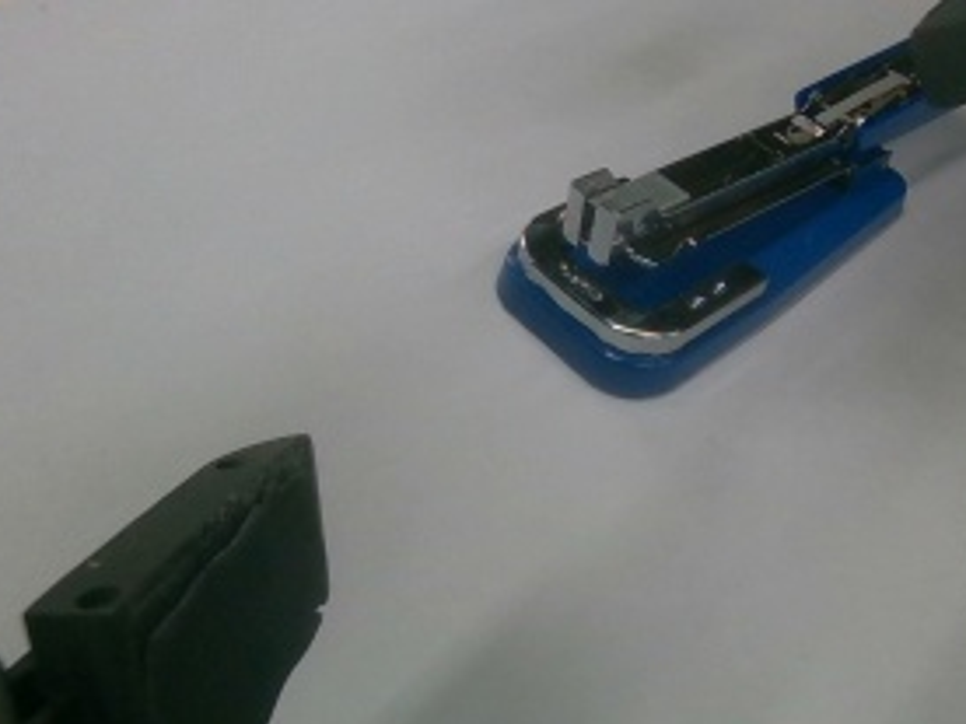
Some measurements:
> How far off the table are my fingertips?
1.9 inches.
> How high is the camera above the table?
5.6 inches.
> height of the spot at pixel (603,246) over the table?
1.2 inches.
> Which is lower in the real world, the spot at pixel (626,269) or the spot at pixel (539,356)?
The spot at pixel (539,356).
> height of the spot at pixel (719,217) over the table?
1.0 inches.
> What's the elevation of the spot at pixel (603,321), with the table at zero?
0.6 inches.
